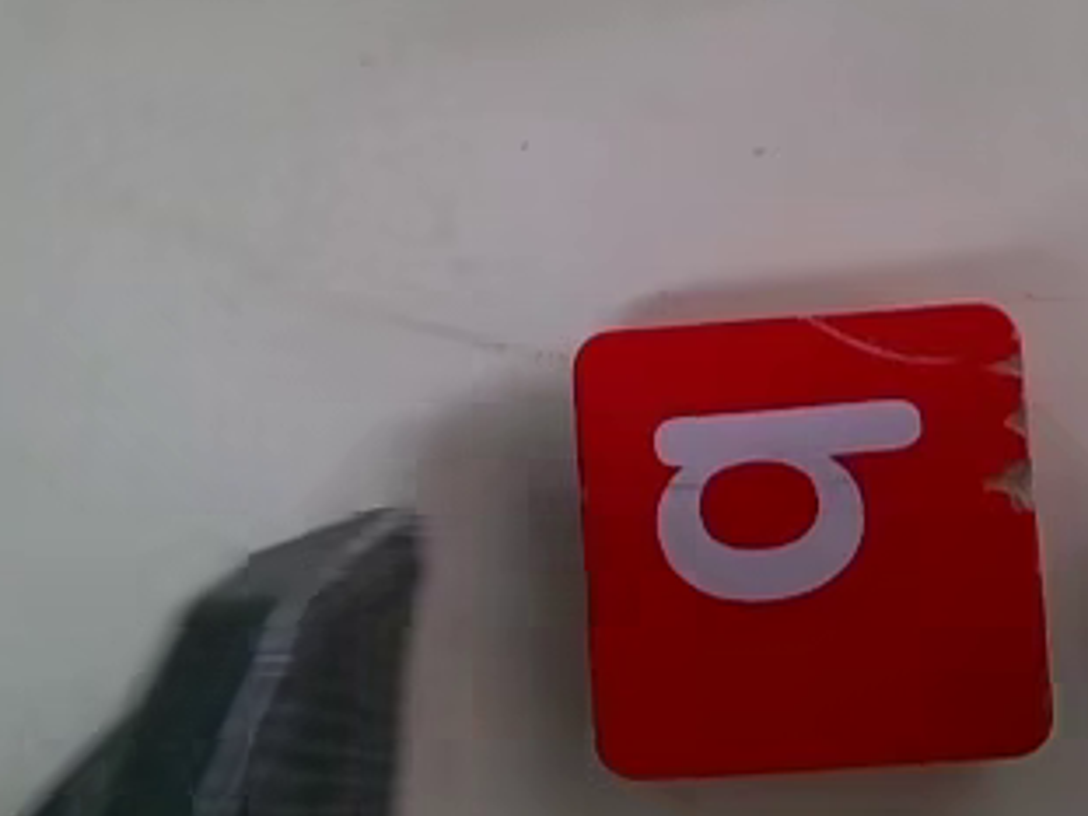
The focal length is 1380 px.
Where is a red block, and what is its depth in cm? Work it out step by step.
Pixel: (816, 597)
Opposite edges: (793, 321), (827, 768)
Size in the image = sqrt((827 - 793)**2 + (768 - 321)**2) = 448 px
Physical size ~ 3.0 cm
Distance = focal length * physical size / size in the image = 1380 * 3.0 / 448 = 9.2 cm
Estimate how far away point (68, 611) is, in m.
0.099
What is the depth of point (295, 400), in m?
0.101
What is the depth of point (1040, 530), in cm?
9.8
